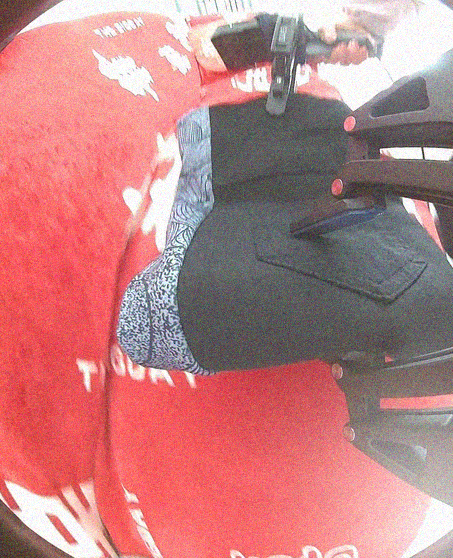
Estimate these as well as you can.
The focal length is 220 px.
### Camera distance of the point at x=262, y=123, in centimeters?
Approximately 15.1 cm.

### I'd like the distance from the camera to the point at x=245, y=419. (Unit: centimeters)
Approximately 18.0 cm.

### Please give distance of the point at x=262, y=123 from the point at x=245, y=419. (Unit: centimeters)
Approximately 27.3 cm.

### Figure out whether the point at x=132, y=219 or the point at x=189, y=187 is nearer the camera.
The point at x=189, y=187.

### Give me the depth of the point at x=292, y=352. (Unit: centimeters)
Approximately 9.0 cm.

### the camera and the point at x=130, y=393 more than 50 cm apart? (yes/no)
No.

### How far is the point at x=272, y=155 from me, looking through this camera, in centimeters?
Approximately 14.4 cm.

